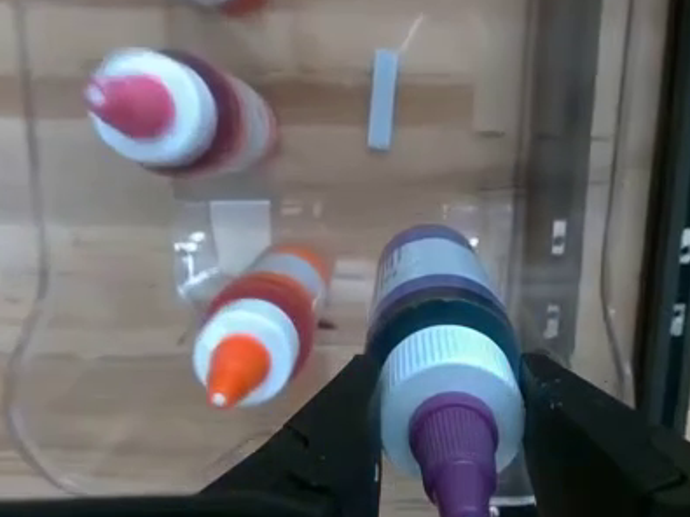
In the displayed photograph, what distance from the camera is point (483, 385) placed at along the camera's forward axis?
3.54 inches

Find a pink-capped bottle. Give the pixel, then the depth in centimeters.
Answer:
(168,112), 14.5 centimeters

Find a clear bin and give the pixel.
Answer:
(579, 175)

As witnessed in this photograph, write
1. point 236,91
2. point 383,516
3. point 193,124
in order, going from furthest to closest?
1. point 383,516
2. point 236,91
3. point 193,124

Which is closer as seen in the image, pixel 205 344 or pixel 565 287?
pixel 205 344

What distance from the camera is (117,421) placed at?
269mm

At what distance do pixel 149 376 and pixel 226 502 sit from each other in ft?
0.804

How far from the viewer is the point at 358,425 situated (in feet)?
0.244

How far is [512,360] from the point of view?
0.325 feet

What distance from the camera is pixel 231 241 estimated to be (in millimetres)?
253

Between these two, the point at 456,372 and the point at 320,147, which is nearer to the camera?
the point at 456,372

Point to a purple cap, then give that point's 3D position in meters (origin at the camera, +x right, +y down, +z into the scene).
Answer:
[456, 442], at (0.017, 0.027, 0.082)

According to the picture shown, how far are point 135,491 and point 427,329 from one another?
233mm

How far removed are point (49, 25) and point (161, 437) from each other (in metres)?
0.181

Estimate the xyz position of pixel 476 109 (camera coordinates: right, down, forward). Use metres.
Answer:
(0.056, -0.063, 0.239)

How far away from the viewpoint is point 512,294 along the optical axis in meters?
0.250

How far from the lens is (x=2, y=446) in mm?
275

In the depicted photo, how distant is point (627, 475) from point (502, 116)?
0.663ft

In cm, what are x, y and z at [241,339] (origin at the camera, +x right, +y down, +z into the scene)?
(-2.7, 2.2, 15.4)

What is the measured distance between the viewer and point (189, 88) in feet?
0.484
